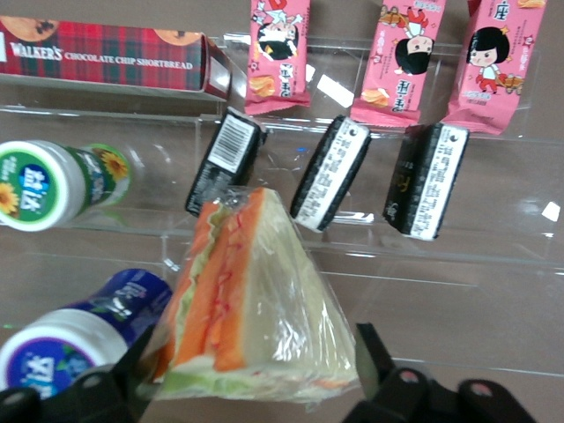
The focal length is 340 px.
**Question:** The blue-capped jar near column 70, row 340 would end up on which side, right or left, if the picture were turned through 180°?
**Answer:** right

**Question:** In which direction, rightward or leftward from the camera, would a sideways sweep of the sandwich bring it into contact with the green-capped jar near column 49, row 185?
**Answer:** leftward

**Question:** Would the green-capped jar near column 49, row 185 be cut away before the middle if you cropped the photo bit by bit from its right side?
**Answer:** no

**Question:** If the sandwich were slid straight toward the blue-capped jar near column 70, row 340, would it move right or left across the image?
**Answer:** left

